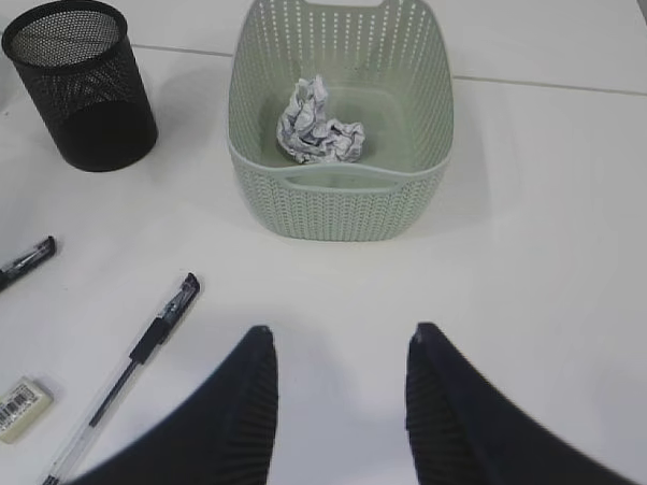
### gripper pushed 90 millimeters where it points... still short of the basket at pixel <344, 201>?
yes

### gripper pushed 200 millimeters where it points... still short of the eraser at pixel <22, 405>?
no

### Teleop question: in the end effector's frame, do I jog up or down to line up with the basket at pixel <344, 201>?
down

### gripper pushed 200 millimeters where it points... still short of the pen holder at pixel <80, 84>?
yes

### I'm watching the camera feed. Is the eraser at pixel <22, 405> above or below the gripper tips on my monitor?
below

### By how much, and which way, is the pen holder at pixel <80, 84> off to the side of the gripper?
17.2 centimeters left

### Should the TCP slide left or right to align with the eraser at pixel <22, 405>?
left

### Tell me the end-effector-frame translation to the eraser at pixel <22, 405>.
18.2 centimeters left, 14.8 centimeters down, 14.4 centimeters forward

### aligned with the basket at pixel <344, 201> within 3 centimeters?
no

